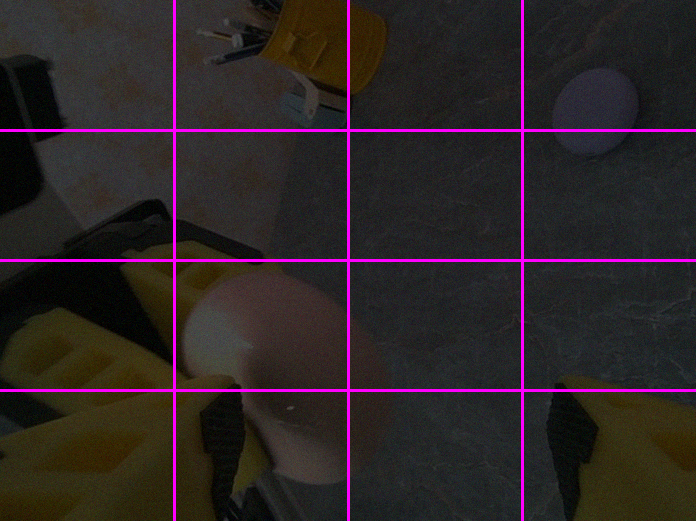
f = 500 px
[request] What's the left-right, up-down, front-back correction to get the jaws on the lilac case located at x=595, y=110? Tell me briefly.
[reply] 10.9 cm to the right, 0.5 cm up and 19.7 cm forward to get there.
